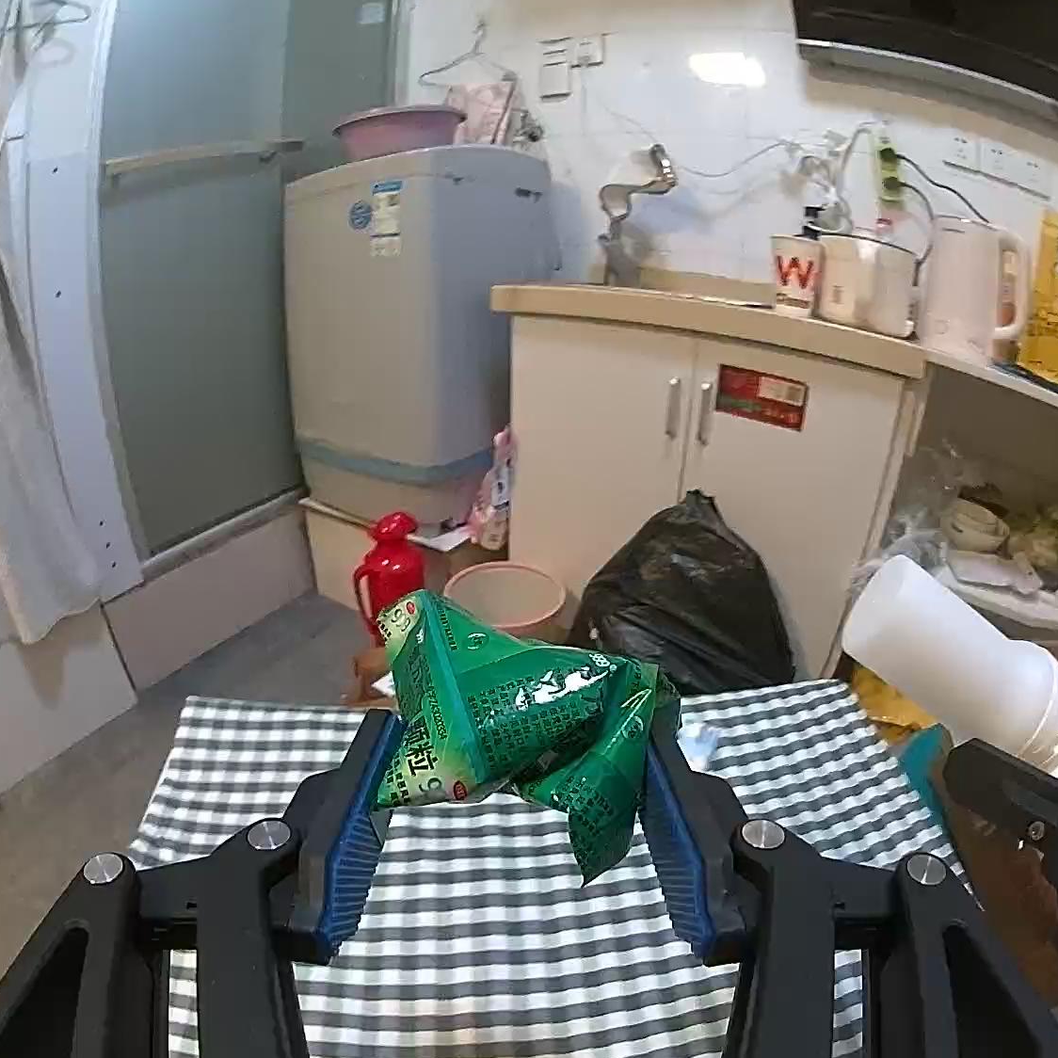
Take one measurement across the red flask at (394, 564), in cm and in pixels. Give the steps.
Real size: about 25.1 cm
Opposite edges: (369, 630), (413, 516)
Apparent size = sqrt((413 - 369)^2 + (630 - 516)^2) = 122 px
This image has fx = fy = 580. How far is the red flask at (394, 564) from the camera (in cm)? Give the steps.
Distance from the camera = focal length * real size / apparent size = 580 * 25.1 / 122 = 119.3 cm
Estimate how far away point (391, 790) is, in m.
0.097
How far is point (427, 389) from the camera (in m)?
1.045
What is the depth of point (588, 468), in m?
1.043
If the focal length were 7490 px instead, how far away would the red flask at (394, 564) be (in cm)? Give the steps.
Distance from the camera = focal length * real size / apparent size = 7490 * 25.1 / 122 = 1541.0 cm
